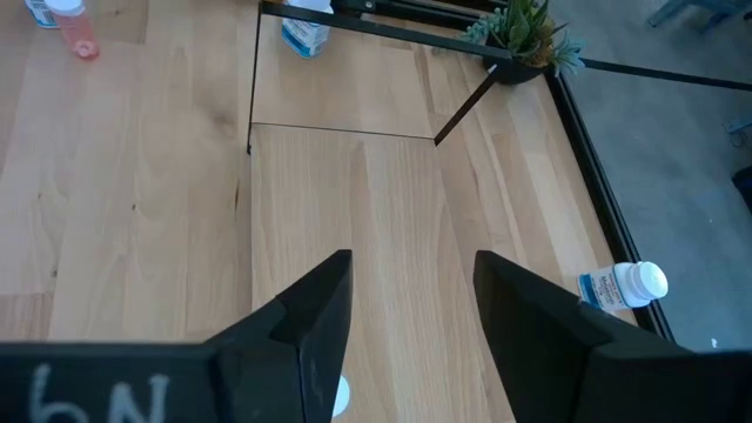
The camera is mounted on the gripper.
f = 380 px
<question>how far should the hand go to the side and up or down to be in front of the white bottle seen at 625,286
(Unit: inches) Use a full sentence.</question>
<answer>The lateral and vertical move bringing the gripper in line with the white bottle seen at 625,286 is 10.5 inches to the right and 6.8 inches down.</answer>
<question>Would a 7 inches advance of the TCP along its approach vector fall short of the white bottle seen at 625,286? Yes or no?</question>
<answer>Yes.</answer>
